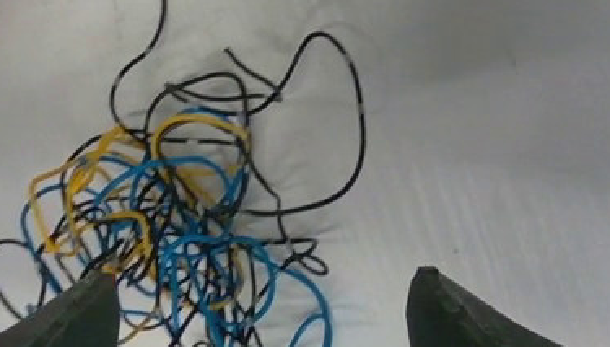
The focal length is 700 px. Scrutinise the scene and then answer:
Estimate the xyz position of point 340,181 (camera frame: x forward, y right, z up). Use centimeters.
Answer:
(20.6, 1.0, -0.2)

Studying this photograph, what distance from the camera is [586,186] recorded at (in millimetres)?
173

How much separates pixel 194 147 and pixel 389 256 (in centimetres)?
7.2

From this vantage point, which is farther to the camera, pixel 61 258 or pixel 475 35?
pixel 61 258

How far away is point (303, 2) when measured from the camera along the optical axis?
18.7cm

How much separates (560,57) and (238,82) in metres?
0.090

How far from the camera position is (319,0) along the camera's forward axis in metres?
0.185

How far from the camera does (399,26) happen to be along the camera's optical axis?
0.582 ft

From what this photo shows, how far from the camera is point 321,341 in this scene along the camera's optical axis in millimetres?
237

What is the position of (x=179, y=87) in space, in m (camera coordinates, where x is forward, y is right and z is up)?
(0.218, -0.040, 0.027)

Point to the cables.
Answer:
(189, 250)

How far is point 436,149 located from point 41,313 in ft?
0.367

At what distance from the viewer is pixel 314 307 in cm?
23.2

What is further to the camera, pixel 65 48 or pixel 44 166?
pixel 44 166

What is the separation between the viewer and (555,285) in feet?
0.617

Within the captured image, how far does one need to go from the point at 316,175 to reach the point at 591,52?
8.2cm

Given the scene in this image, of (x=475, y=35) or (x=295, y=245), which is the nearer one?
(x=475, y=35)

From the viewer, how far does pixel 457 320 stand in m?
0.112
